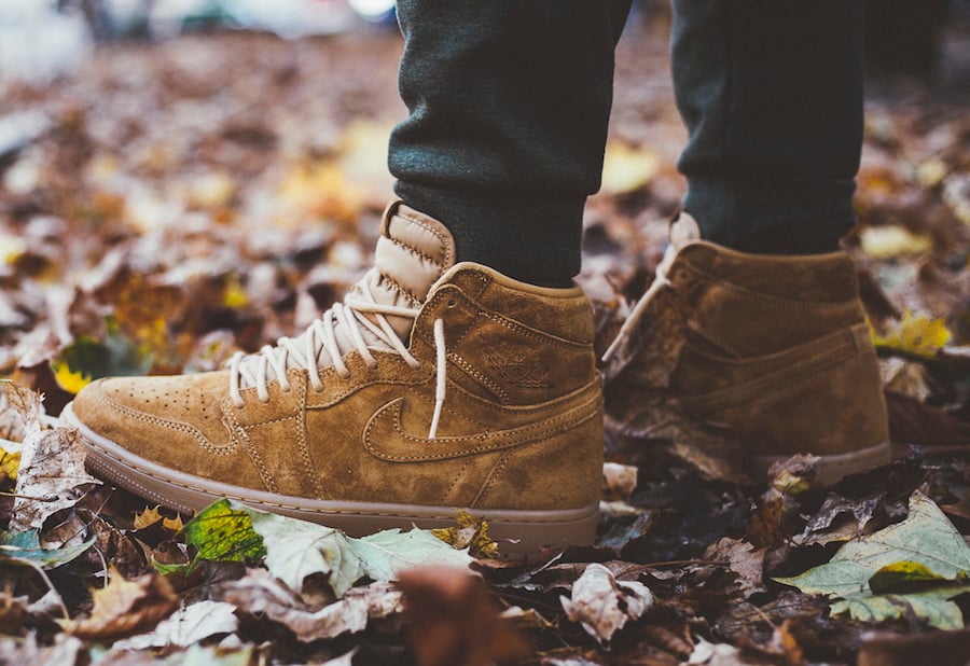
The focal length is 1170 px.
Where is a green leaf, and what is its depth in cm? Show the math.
Pixel: (344, 552)
Endpoints: (232, 509), (471, 560)
Apparent span = √((471 − 232)² + (560 − 509)²) = 244 px
Real span ≈ 12.5 cm
Distance from the camera = focal length × real span ÷ apparent span = 1170 × 12.5 ÷ 244 = 59.9 cm
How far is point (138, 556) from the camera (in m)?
0.62
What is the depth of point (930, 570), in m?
0.59
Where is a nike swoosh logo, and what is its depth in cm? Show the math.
Pixel: (456, 446)
Endpoints: (363, 444), (600, 412)
Apparent span = √((600 − 363)² + (444 − 412)²) = 239 px
Real span ≈ 13.5 cm
Distance from the camera = focal length × real span ÷ apparent span = 1170 × 13.5 ÷ 239 = 66.1 cm
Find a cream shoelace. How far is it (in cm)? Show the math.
Pixel: (332, 346)
Endpoints: (229, 365), (442, 333)
Apparent span = √((442 − 229)² + (365 − 333)²) = 215 px
Real span ≈ 12.4 cm
Distance from the camera = focal length × real span ÷ apparent span = 1170 × 12.4 ÷ 215 = 67.5 cm
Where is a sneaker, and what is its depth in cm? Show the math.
Pixel: (384, 410)
Endpoints: (82, 435), (599, 388)
Apparent span = √((599 − 82)² + (435 − 388)²) = 519 px
Real span ≈ 29.5 cm
Distance from the camera = focal length × real span ÷ apparent span = 1170 × 29.5 ÷ 519 = 66.5 cm
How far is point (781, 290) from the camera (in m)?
0.75
